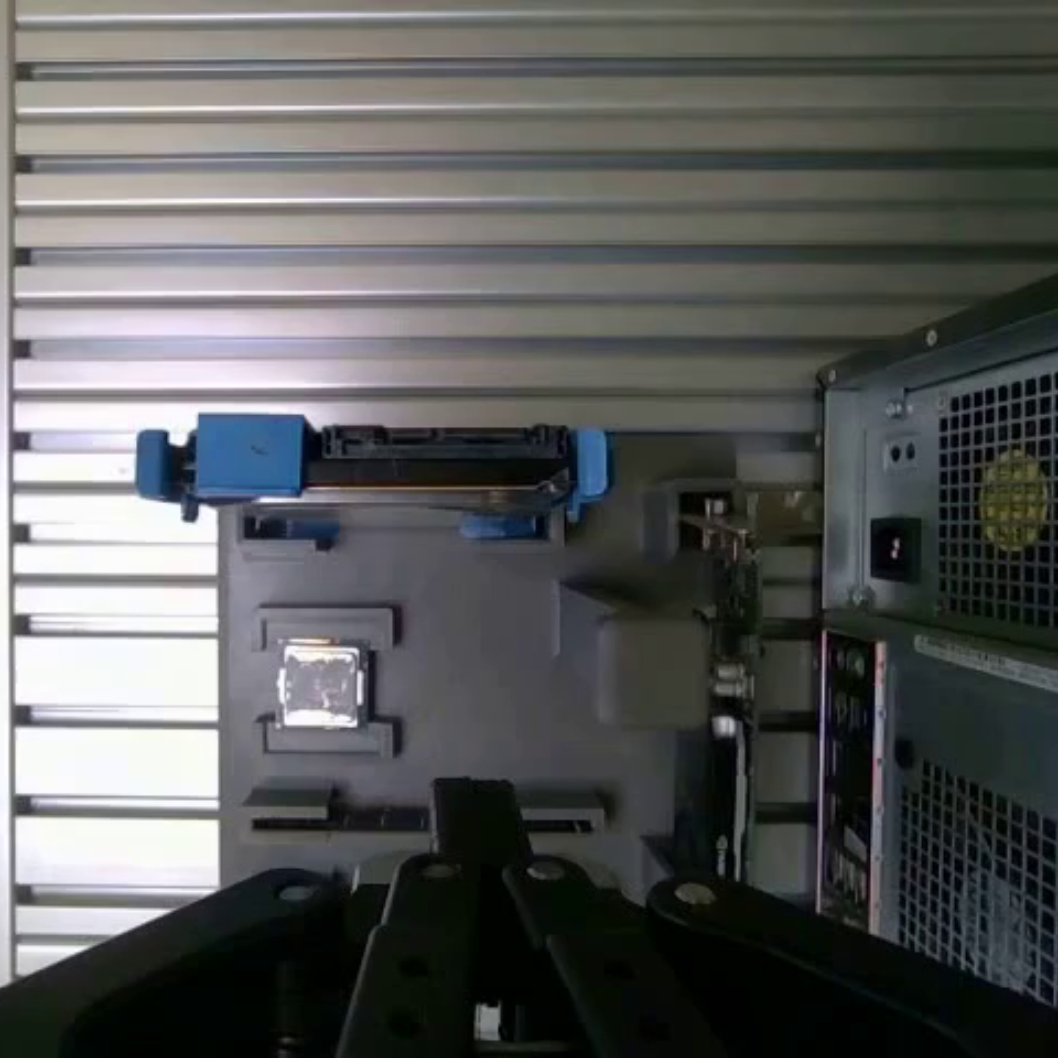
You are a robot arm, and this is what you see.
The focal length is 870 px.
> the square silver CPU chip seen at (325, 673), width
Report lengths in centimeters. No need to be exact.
3
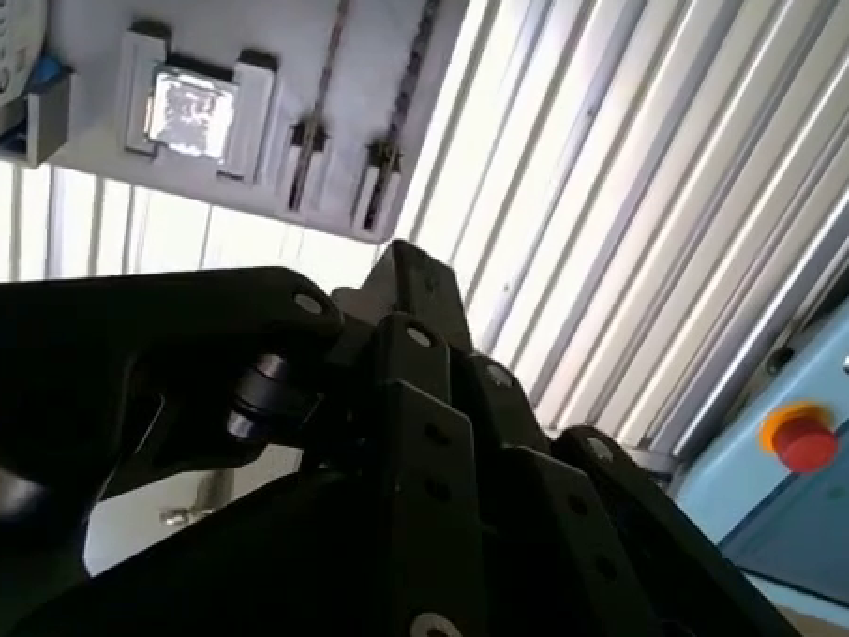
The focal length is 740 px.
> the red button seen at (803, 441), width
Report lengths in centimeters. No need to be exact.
3
